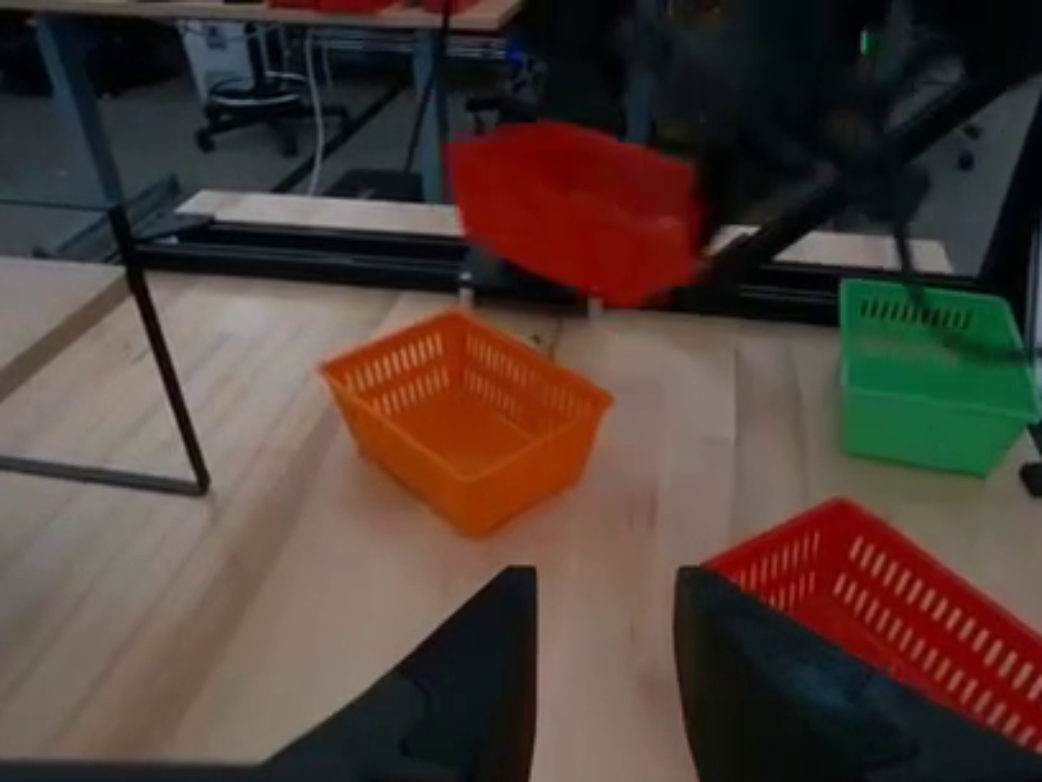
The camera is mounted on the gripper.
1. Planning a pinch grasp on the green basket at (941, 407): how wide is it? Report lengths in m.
roughly 0.13 metres
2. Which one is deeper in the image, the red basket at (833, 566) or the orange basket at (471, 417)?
I'd go with the orange basket.
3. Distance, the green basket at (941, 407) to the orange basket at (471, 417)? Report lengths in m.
Just about 0.31 metres.
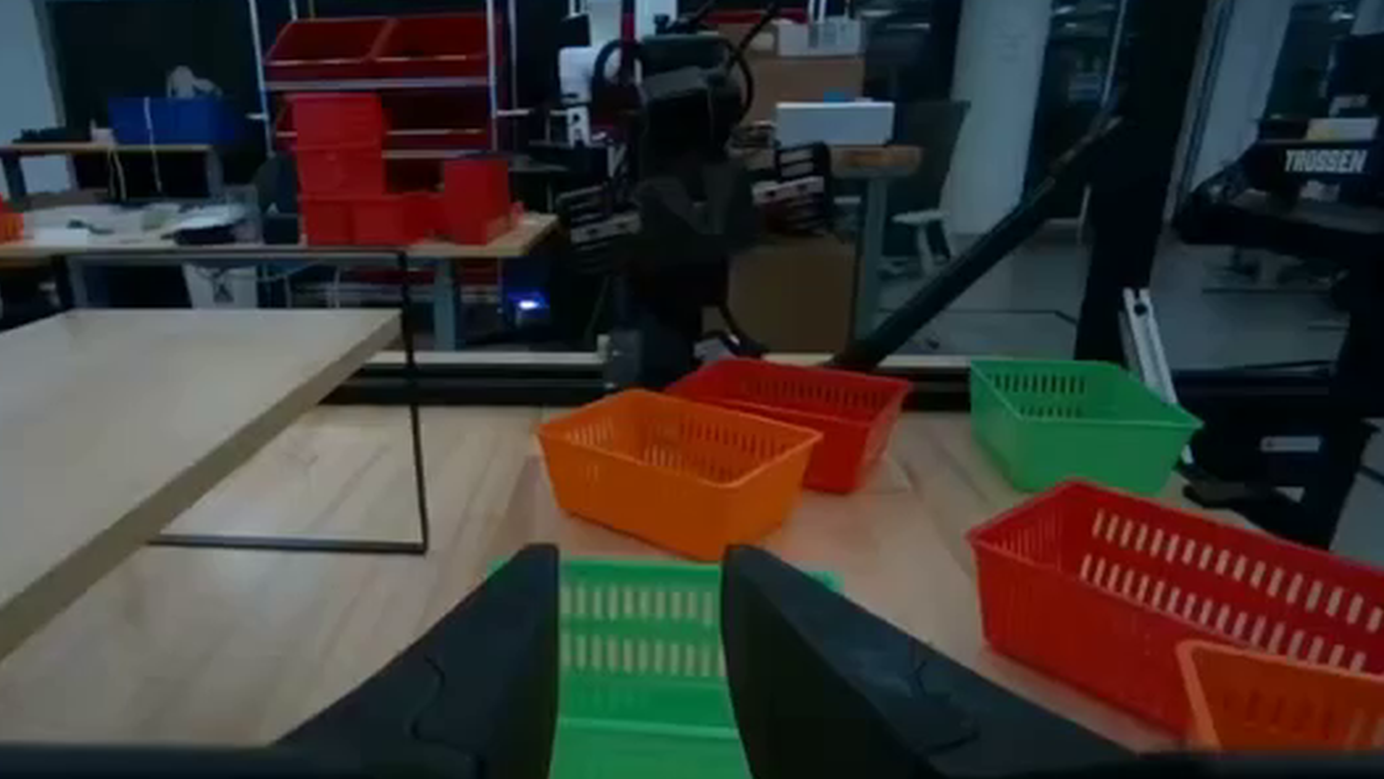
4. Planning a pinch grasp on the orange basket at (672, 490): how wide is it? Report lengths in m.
roughly 0.17 metres
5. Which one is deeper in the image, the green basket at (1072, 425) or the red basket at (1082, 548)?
I'd go with the green basket.
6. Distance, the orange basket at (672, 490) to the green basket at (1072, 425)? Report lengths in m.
Just about 0.29 metres.
